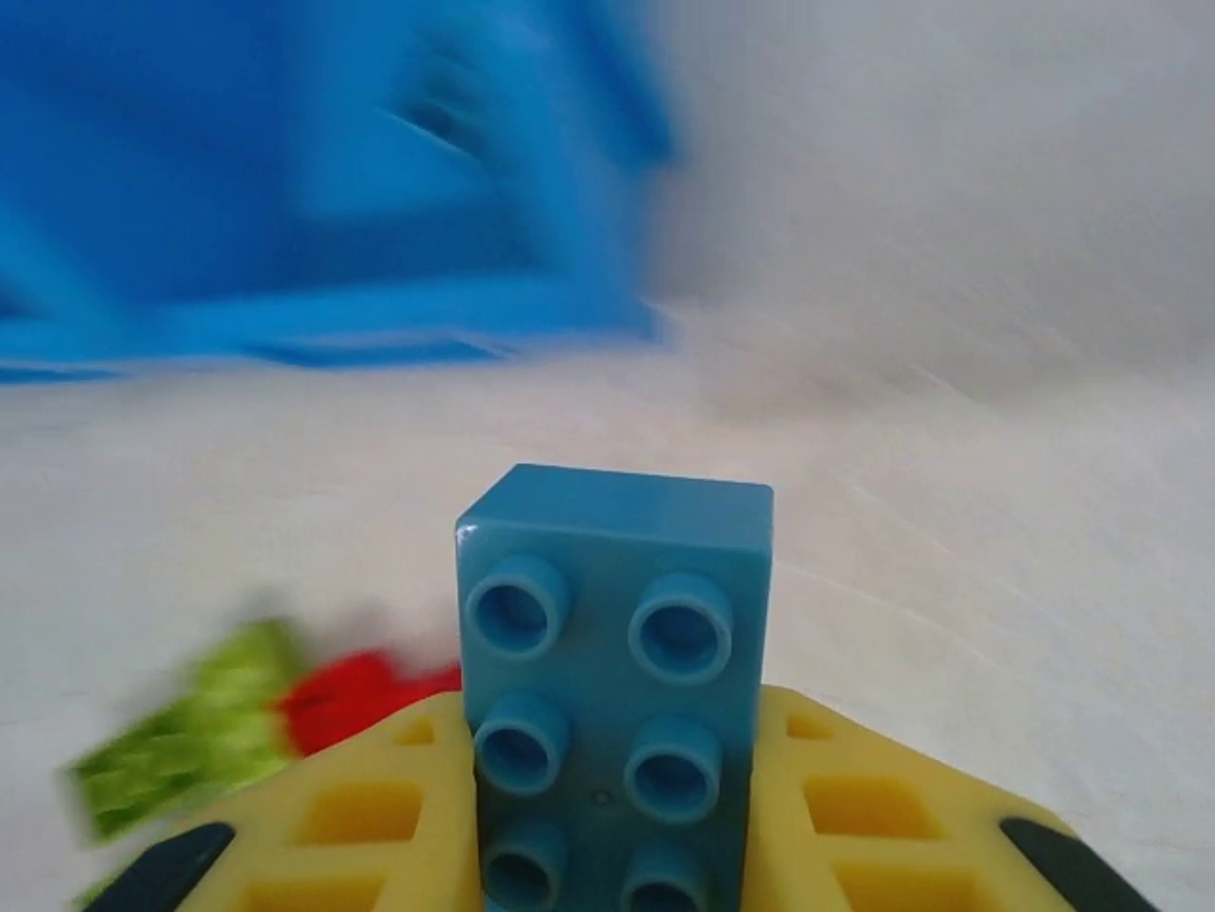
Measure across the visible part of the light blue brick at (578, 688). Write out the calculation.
Real span ~ 3.0 cm
Edges: (466, 688), (758, 688)
Apparent span = 758 - 466 = 292 px
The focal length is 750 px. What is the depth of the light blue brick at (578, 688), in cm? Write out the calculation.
Distance from the camera = focal length * real span / apparent span = 750 * 3.0 / 292 = 7.7 cm
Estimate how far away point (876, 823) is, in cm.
6.7
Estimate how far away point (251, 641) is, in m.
0.241
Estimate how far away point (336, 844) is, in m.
0.060
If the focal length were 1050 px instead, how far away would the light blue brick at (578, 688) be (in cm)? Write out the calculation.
Distance from the camera = focal length * real span / apparent span = 1050 * 3.0 / 292 = 10.8 cm
